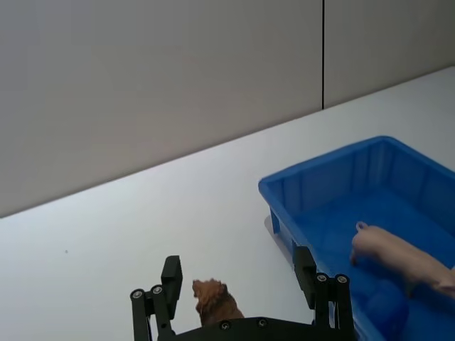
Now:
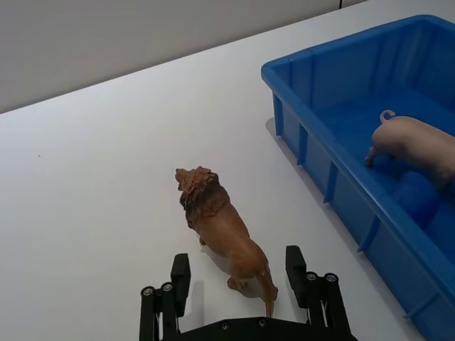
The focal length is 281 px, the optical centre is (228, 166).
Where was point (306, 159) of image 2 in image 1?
hidden
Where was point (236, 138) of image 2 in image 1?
[239, 236]
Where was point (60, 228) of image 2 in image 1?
[84, 326]
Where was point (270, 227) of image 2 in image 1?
hidden
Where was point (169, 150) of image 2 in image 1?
[181, 248]
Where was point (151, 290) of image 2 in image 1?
on the gripper
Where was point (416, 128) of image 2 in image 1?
[384, 239]
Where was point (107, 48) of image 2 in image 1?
[127, 150]
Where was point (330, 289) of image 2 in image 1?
on the gripper
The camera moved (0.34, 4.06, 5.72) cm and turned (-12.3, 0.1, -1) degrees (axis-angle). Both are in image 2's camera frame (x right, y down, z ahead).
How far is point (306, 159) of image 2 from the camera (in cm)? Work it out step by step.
In image 1: hidden, so can't triangulate
Depth ≈ 24.2 cm
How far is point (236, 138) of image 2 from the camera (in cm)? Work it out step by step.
In image 1: (239, 236)
Lens distortion: small
Without the rotation = (239, 236) rotated by (12.3, -0.1, 1) degrees = (238, 174)
Shift in y = 174 − 138 = 36 px
Pixels from centre = 174 − 166 = 8 px
Depth = (focal length × move down − pixels from centre × move ahead) ÷ shift = (281 × 4.06 − 8 × 5.72) ÷ 36 = (1140.86 − 45.76) ÷ 36 = 1095.1 ÷ 36 = 30.4 cm
